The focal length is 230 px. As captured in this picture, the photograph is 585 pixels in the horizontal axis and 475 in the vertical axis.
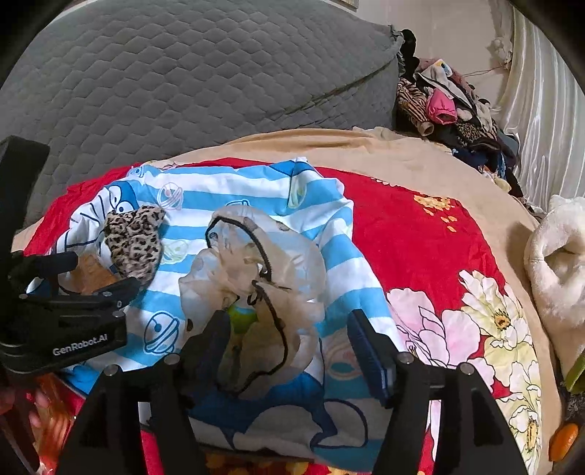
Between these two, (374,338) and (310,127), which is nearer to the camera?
(374,338)

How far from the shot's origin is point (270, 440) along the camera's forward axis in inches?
3.37

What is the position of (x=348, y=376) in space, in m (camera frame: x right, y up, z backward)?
(0.031, -0.065, -0.104)

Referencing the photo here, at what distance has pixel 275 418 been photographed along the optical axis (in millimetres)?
110

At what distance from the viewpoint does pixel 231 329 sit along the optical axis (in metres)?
0.11

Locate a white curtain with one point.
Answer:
(541, 110)

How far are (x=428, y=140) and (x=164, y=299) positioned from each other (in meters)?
1.21

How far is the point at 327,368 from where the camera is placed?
0.390ft

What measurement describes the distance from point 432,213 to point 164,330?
37.6 centimetres

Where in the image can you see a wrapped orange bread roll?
[93,274]

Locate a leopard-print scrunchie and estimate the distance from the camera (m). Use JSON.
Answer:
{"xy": [134, 241], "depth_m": 0.171}

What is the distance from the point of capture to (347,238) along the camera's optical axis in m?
0.16

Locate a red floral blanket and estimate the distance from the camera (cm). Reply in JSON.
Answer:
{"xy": [413, 241], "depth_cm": 24.5}

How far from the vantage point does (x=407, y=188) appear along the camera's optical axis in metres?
0.39

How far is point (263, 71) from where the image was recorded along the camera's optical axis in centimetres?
47.1

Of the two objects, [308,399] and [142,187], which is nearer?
[308,399]

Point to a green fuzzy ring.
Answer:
(241, 318)

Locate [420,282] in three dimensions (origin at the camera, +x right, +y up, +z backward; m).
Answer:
(0.131, -0.028, -0.199)

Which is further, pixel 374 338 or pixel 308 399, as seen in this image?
pixel 308 399

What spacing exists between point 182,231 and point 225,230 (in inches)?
5.89

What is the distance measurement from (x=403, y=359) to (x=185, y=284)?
110 mm

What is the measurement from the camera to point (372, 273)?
0.14 metres

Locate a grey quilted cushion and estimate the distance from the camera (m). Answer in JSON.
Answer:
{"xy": [183, 80], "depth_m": 0.374}
